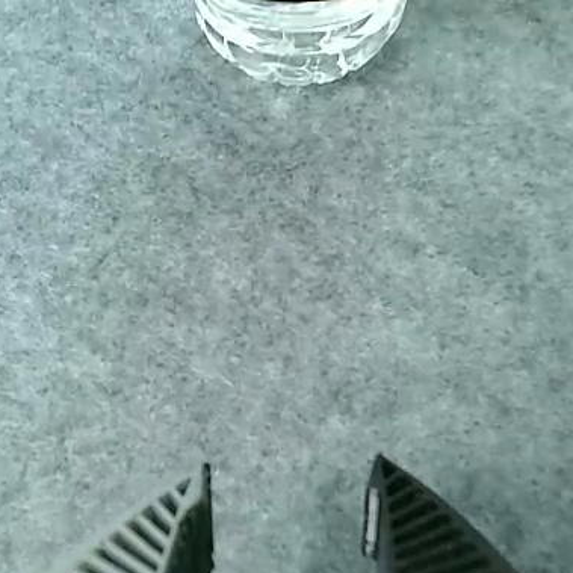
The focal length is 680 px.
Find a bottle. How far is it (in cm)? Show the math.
Position in the image: (310, 41)
Endpoints: (210, 43), (384, 43)
Apparent span = 384 − 210 = 174 px
Physical span ≈ 4.6 cm
Depth = focal length × physical span ÷ apparent span = 680 × 4.6 ÷ 174 = 18.0 cm
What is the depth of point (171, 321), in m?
0.17
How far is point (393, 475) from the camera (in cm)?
11.8
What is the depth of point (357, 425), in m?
0.16
